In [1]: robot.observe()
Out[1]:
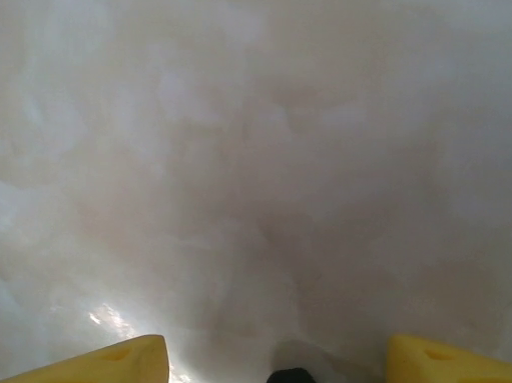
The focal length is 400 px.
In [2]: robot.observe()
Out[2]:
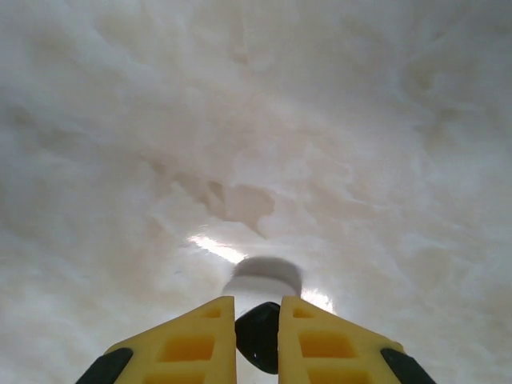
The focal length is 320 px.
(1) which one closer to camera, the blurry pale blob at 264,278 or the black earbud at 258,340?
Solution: The black earbud.
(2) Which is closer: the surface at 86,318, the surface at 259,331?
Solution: The surface at 259,331.
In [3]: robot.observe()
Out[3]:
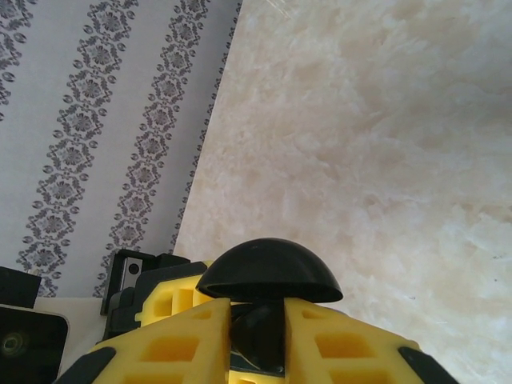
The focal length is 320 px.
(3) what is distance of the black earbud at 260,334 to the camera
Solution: 8.9 centimeters.
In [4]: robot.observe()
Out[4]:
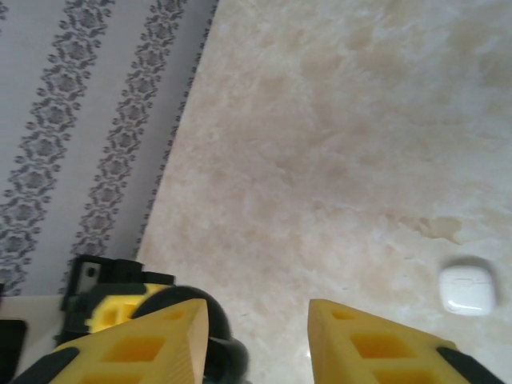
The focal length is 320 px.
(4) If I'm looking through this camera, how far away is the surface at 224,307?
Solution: 49.1 centimeters.
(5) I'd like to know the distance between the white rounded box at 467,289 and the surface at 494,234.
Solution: 6.2 centimeters.
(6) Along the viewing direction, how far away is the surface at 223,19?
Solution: 64.0 centimeters.
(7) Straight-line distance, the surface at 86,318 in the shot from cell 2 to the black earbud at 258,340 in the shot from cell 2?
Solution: 19.4 centimeters.
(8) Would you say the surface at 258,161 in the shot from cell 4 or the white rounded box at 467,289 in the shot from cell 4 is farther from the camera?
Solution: The surface at 258,161 in the shot from cell 4.
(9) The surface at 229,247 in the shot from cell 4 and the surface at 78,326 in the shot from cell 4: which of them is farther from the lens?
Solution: The surface at 229,247 in the shot from cell 4.
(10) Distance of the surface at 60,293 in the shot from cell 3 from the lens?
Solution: 56.0 centimeters.
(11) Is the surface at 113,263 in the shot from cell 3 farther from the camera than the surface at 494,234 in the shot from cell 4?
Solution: No.
